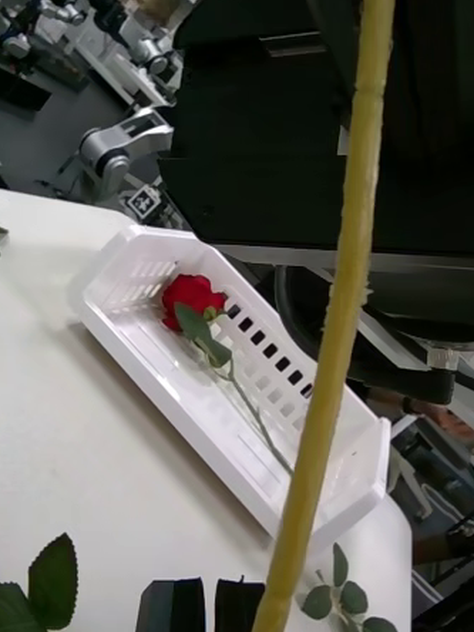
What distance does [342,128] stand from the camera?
11.3 centimetres

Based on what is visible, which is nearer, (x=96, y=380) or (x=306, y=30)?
(x=306, y=30)

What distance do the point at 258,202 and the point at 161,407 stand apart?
452mm

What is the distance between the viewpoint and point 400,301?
6.28 inches

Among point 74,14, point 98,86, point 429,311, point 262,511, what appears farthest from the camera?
point 98,86

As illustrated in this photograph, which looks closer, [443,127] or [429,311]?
[443,127]

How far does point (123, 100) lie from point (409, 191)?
21.300 feet

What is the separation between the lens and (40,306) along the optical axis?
22.43 inches

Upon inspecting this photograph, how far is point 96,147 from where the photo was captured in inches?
79.95

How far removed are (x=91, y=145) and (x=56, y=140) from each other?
6.392ft

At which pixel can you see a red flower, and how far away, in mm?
(190, 295), 725 mm

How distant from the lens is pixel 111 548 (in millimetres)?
397

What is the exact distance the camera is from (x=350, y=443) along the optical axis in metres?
0.746

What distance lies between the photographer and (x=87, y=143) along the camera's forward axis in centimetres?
204.7

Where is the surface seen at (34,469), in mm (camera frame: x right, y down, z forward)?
(-147, 112, 399)

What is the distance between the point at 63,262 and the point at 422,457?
3411 mm

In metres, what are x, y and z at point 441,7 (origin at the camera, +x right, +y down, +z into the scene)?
(0.026, -0.040, 0.072)

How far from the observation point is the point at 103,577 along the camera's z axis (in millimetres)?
373
